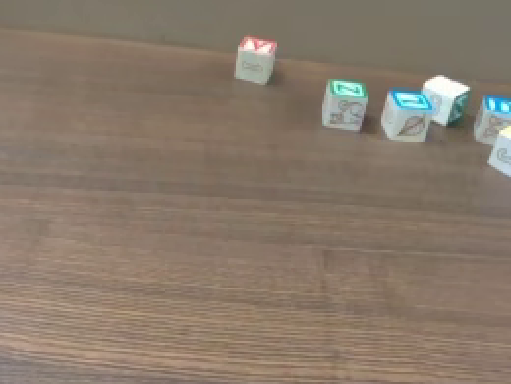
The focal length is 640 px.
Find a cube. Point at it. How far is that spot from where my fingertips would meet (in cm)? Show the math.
Where the fingertips would meet: pixel (224, 346), depth ≈ 9.5 cm
Cube: pixel (342, 91), depth ≈ 51.2 cm
Ahead = object depth − fingertip depth = 51.2 − 9.5 = 41.7 cm
Right of the fingertips ≈ 9.1 cm
Down from the fingertips ≈ -5.7 cm
Straight-line distance = √(ahead² + right² + down²) = √(41.7² + 9.1² + (-5.7)²) = 43.1 cm
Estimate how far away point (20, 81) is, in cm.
52.4
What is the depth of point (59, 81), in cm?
53.2
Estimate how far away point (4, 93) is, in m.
0.51
